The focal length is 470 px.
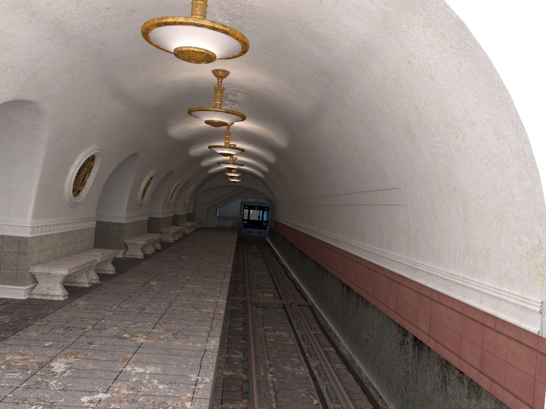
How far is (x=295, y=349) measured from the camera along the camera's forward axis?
983cm

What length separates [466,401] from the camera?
15.6 feet

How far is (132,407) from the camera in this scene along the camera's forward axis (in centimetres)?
393

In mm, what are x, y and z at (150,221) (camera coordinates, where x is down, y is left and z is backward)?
(710, 5036, -19375)

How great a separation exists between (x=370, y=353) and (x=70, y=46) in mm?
6513

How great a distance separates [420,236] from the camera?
5.97 metres

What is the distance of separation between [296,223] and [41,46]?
15.0 metres

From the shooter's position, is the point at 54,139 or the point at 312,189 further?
the point at 312,189

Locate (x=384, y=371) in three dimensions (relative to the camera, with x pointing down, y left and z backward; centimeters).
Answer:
(260, -172, -733)

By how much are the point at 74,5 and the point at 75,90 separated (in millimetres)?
2068

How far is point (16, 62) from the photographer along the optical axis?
5.12 metres

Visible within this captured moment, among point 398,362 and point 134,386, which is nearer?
point 134,386

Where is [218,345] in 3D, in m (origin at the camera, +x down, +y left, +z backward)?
(1.75, 0.67, -5.84)

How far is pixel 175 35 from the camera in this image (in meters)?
4.16

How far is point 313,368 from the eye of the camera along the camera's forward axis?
8.39 m

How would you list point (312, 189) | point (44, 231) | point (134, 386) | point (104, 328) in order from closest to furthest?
point (134, 386)
point (104, 328)
point (44, 231)
point (312, 189)

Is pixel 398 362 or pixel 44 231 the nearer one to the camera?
pixel 398 362

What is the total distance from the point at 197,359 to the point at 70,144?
457 cm

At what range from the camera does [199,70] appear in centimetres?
800

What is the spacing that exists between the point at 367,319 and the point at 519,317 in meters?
4.82

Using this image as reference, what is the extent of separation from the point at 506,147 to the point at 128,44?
15.8 ft

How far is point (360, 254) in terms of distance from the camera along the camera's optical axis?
892 cm

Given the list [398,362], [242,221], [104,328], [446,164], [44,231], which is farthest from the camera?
[242,221]
